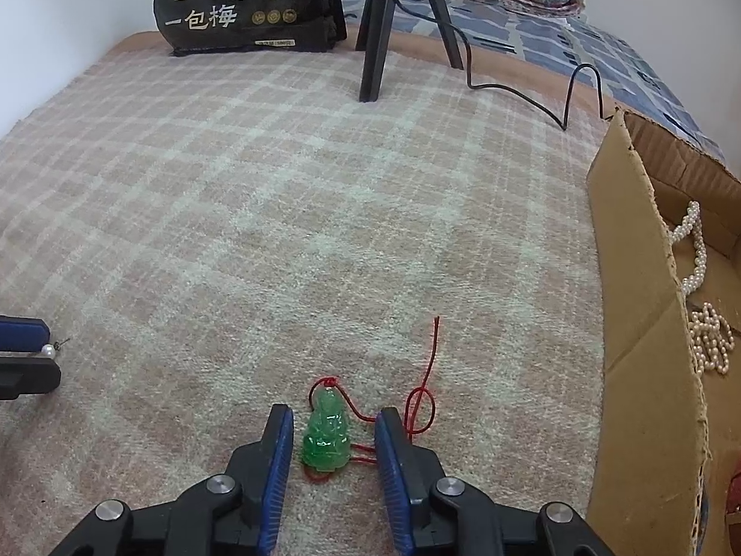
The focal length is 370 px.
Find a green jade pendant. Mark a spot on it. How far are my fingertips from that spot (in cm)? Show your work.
Where the fingertips would meet: pixel (331, 419), depth ≈ 12.9 cm
Green jade pendant: pixel (327, 449), depth ≈ 12.0 cm
Ahead = object depth − fingertip depth = 12.0 − 12.9 = -0.9 cm
Right of the fingertips ≈ -0.2 cm
Down from the fingertips ≈ 0.8 cm
Straight-line distance = √(ahead² + right² + down²) = √((-0.9)² + (-0.2)² + 0.8²) = 1.2 cm
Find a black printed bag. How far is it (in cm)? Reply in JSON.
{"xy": [280, 7], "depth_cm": 28.7}
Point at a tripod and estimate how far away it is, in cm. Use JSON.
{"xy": [380, 12], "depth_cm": 22.0}
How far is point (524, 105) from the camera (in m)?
0.25
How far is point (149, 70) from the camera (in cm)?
34.4
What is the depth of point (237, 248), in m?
0.17
